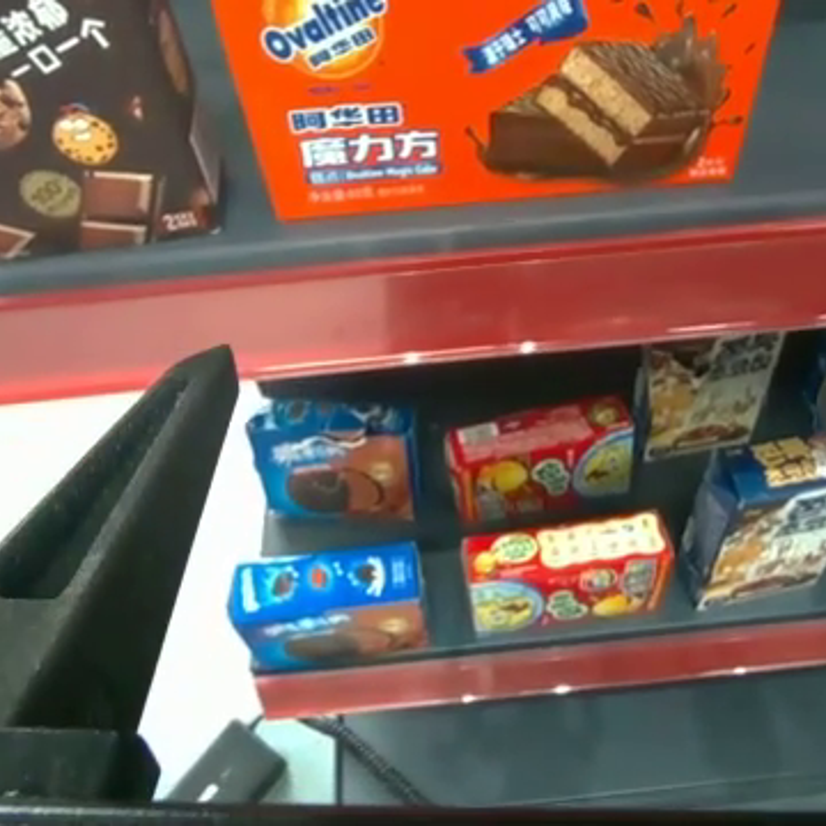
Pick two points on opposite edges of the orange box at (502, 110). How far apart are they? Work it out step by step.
Real size ≈ 17.0 cm
Edges: (246, 110), (751, 110)
Size in the image = 751 − 246 = 505 px
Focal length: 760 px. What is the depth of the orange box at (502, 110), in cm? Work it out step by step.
Distance from the camera = focal length × real size / size in the image = 760 × 17.0 / 505 = 25.6 cm
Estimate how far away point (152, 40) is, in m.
0.223
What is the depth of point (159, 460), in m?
0.098
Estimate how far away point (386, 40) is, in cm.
22.8
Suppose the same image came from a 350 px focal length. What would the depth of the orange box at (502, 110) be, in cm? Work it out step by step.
Distance from the camera = focal length × real size / size in the image = 350 × 17.0 / 505 = 11.8 cm
